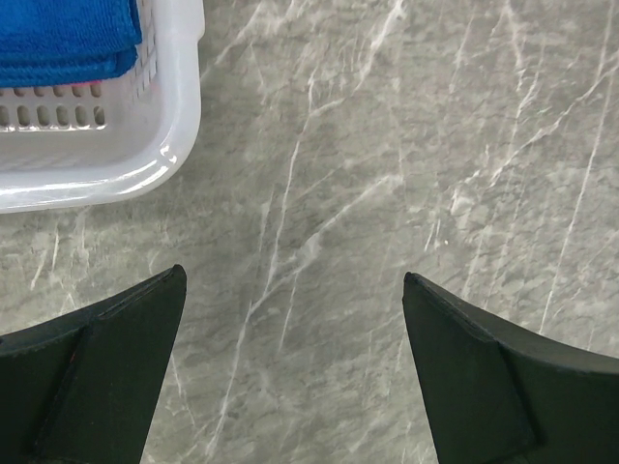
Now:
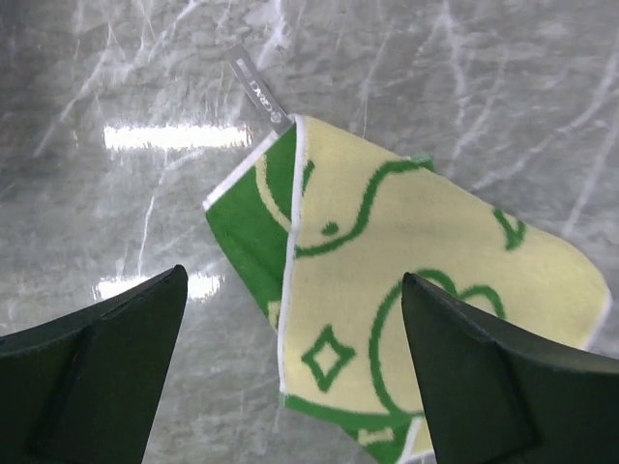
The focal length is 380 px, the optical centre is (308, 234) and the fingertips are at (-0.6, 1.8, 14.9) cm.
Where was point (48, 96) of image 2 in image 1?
[206, 39]
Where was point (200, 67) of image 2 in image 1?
[339, 27]
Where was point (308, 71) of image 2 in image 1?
[419, 39]
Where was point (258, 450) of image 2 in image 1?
[383, 392]
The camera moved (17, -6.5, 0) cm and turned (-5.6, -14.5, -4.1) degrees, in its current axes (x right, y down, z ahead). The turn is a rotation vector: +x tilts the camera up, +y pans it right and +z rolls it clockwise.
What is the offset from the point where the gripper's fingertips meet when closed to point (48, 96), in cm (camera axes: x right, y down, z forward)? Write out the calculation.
Match in image 1: (206, 39)
Lens distortion: small
With the camera's turn undone = (206, 39) rotated by (5.6, 14.5, 4.1) degrees = (317, -7)
Parallax in x = 317 - 48 = 269 px
Pixels from centre = 317 - 308 = 9 px
Depth = (focal length · move right - pixels from centre · move ahead) / parallax = (380 · 17 - 9 · 0) / 269 = (6460 - 0) / 269 = 6460 / 269 = 24.0 cm
Right of the camera ≈ -16.6 cm
Down from the camera ≈ -8.9 cm
From the fingertips = (right, down, depth) - fingertips = (-16.6, -8.9, 24.0) - (-0.6, 1.8, 14.9) = (-16.0, -10.7, 9.1) cm
Between the fingers? no
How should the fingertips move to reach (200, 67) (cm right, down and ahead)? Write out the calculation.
Match in image 1: (339, 27)
Lens distortion: small
With the camera's turn undone = (339, 27) rotated by (5.6, 14.5, 4.1) degrees = (464, -33)
Parallax in x = 464 - 200 = 264 px
Pixels from centre = 464 - 308 = 156 px
Depth = (focal length · move right - pixels from centre · move ahead) / parallax = (380 · 17 - 156 · 0) / 264 = (6460 - 0) / 264 = 6460 / 264 = 24.5 cm
Right of the camera = (x - centre x) · depth / focal length = (200 - 308) · 24.5 / 380 = -7.0 cm
Down from the camera = (y - centre y) · depth / focal length = (67 - 234) · 24.5 / 380 = -10.8 cm
From the fingertips = (right, down, depth) - fingertips = (-7.0, -10.8, 24.5) - (-0.6, 1.8, 14.9) = (-6.4, -12.6, 9.6) cm
Between the fingers? no
